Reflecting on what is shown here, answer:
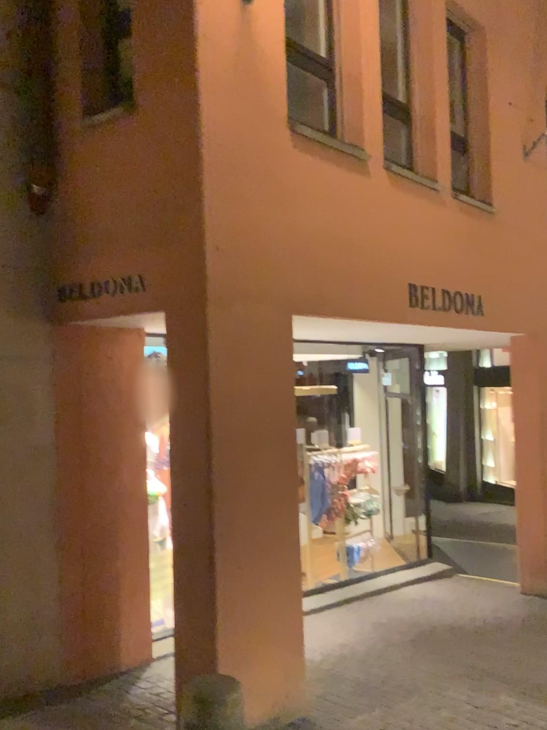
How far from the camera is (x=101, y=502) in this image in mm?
4682

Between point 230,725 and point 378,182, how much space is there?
3360 mm

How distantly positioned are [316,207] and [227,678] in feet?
8.71

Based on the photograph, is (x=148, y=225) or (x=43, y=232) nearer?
(x=148, y=225)

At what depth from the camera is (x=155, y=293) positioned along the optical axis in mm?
3767

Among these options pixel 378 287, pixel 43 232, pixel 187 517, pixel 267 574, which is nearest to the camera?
pixel 187 517

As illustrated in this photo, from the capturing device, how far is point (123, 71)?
4.12 meters

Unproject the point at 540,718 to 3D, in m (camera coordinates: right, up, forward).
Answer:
(1.43, -1.90, 4.12)

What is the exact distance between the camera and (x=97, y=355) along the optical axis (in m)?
4.72

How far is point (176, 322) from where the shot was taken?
3.74m

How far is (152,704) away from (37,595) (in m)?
0.90

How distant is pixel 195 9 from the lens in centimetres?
379

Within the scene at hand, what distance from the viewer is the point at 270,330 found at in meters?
4.20

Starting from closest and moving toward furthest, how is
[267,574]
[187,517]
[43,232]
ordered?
[187,517] < [267,574] < [43,232]

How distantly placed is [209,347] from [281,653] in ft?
5.58

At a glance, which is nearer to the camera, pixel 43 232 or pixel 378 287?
pixel 43 232

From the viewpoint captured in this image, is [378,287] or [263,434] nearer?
[263,434]

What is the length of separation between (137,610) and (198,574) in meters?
1.28

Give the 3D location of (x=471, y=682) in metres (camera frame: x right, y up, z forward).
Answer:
(1.19, -1.90, 4.59)

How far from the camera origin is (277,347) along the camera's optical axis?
13.8ft

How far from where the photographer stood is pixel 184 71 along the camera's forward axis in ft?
12.4

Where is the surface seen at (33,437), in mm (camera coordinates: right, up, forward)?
(-1373, -416, 4354)

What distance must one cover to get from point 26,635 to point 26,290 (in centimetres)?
194
